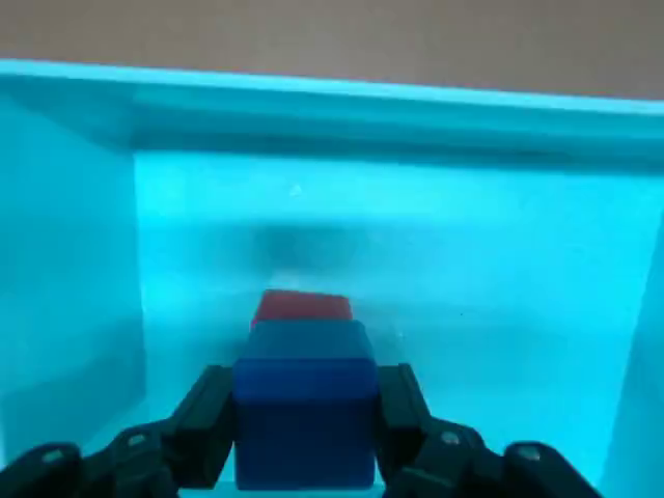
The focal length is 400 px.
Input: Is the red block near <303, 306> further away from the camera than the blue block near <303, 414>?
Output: yes
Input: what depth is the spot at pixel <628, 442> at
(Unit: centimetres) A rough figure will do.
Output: 25 centimetres
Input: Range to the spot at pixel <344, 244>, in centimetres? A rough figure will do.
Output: 23 centimetres
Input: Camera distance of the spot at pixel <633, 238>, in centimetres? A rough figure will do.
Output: 23 centimetres
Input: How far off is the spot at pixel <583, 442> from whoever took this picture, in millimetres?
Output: 262 millimetres
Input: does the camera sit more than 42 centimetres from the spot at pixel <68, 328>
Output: no
